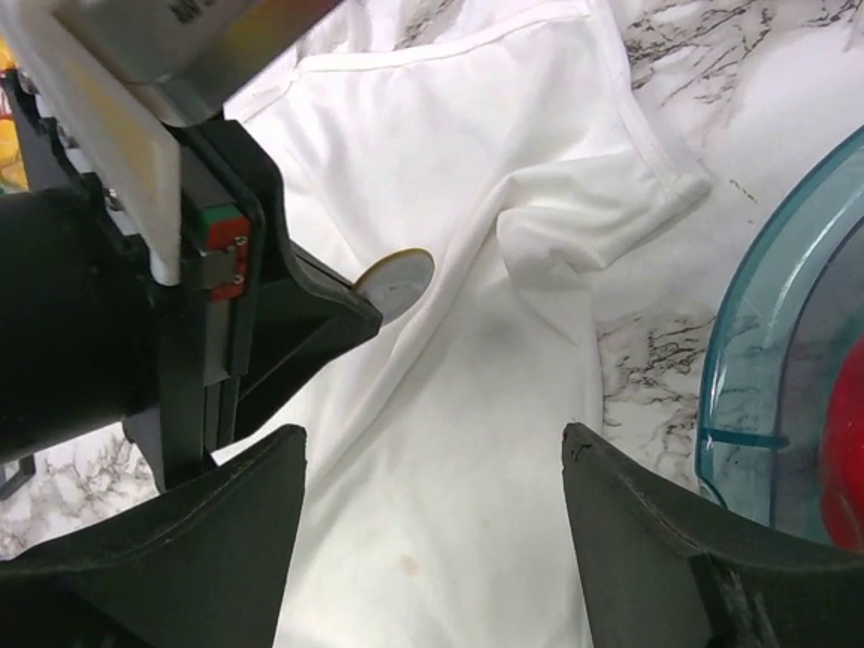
<question>How far is it, along the gripper's heading, from the fingertips to the white garment at <500, 150>? Use cm.</question>
<answer>16.4</answer>
<question>does the gripper need to shift right to line up with the white garment at <500, 150></question>
<answer>Yep</answer>
